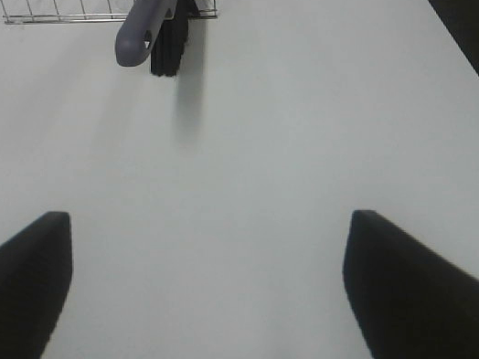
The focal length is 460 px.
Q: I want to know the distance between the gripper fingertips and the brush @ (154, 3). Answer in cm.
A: 36.6
